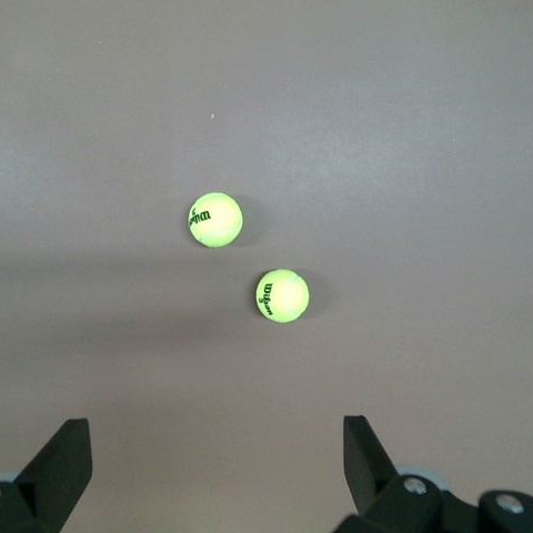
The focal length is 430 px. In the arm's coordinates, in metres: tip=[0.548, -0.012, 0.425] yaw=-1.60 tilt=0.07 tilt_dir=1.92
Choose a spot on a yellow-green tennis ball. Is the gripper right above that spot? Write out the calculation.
Yellow-green tennis ball: pixel (281, 293)
Spot straight below the gripper: (253, 267)
Error right in the picture: about 0.036 m
Error up in the picture: about -0.024 m
Picture right, in the arm's axes = (cos(yaw), sin(yaw)) = (cos(-1.60), sin(-1.60)) = (-0.029, -1.000)
Picture up, in the arm's axes = (-sin(yaw), cos(yaw)) = (1.000, -0.029)
Move = error right * picture right + error up * picture up = 0.036 * (-0.029, -1.000) + (-0.024) * (1.000, -0.029) = (-0.025, -0.035) m
Target = tip + move = (0.548, -0.012) + (-0.025, -0.035) = (0.523, -0.047) m
Length of the move = sqrt((-0.025)^2 + (-0.035)^2) = 0.043 m
Lined up (within 0.02 m)? 0.043 >= 0.02, so no
